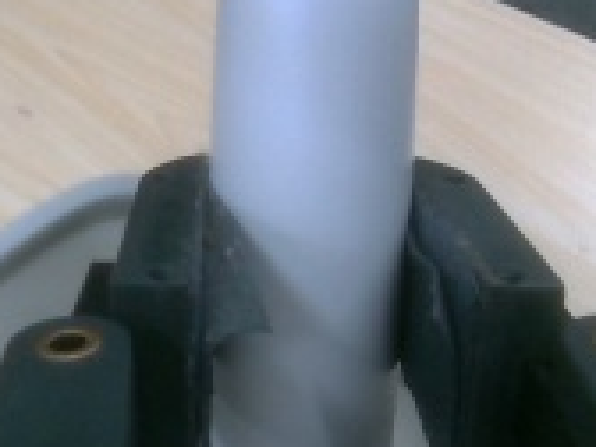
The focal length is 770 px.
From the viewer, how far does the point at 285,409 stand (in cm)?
9.3

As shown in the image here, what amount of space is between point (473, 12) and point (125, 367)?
13.44 inches

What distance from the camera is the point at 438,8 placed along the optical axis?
373 millimetres

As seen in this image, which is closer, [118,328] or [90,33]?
[118,328]

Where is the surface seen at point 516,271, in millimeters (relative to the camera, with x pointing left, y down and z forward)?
(-21, 4, 78)

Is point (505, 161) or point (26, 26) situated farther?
point (26, 26)

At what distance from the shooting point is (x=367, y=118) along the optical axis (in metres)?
0.088

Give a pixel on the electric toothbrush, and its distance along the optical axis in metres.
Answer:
[313,97], 0.086 metres

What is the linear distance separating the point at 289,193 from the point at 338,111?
0.011 meters

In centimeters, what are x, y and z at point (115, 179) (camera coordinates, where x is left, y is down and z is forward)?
(3.8, -0.9, 15.6)

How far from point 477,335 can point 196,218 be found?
3.2cm

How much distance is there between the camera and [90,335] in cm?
7.0

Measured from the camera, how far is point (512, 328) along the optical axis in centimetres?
7.6

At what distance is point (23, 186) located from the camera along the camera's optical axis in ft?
0.978

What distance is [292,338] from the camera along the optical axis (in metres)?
0.091

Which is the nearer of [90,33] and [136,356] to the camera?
[136,356]

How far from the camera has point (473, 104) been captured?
1.084ft
